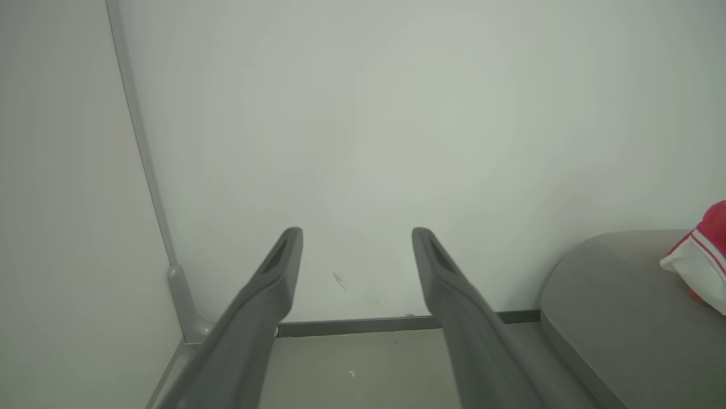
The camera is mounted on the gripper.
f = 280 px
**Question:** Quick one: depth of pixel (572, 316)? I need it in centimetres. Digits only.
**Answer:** 59.8

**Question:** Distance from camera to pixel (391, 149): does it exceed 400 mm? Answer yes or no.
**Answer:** Yes

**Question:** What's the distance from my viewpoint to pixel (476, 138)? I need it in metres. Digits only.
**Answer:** 0.537

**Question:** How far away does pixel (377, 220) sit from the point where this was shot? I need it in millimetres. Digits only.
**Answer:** 588

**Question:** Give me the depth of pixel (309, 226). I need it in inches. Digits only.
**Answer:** 22.6

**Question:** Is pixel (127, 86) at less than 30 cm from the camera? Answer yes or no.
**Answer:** No

